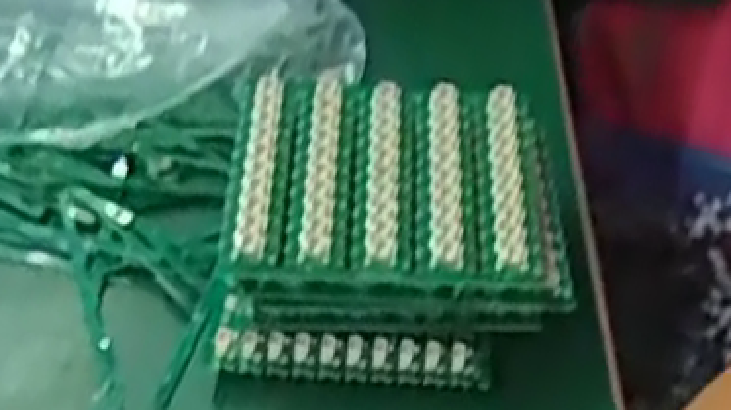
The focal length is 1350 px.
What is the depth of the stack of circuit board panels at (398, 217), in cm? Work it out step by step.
Edge pixels: (224, 208), (559, 208)
True span: about 10.0 cm
Apparent span = 559 - 224 = 335 px
Distance from the camera = focal length * true span / apparent span = 1350 * 10.0 / 335 = 40.3 cm
